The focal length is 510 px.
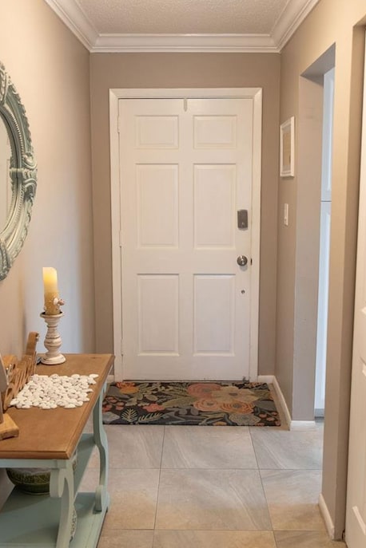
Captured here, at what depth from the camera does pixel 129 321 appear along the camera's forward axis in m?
3.69

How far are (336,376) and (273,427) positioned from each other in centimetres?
114

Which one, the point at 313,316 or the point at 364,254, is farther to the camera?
the point at 313,316

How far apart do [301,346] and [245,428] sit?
2.01 ft

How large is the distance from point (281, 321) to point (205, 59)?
1.83 metres

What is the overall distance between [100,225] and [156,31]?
1.32 metres

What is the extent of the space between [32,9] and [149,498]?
2286 mm

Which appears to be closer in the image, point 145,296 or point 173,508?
point 173,508

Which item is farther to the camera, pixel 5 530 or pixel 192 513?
pixel 192 513

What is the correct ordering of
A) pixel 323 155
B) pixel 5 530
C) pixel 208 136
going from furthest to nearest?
pixel 208 136 → pixel 323 155 → pixel 5 530

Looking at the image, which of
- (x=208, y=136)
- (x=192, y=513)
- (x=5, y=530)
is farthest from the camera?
(x=208, y=136)

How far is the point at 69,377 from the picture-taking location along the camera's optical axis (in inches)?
79.8

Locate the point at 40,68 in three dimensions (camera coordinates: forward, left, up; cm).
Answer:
(231, 66, 95)

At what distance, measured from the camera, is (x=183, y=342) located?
12.3ft

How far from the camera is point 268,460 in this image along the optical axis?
9.12 feet

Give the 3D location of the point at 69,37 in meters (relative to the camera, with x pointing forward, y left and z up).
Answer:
(2.79, 0.64, 1.33)

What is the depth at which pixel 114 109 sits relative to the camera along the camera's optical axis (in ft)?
11.1

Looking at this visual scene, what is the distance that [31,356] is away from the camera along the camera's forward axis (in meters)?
2.02

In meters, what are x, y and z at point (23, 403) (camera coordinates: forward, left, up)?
(1.80, 0.55, -0.44)

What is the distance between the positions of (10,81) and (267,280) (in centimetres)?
228

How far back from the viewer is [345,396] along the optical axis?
81.4 inches

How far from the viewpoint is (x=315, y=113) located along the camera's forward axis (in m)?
2.73

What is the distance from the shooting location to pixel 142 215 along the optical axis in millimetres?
3566
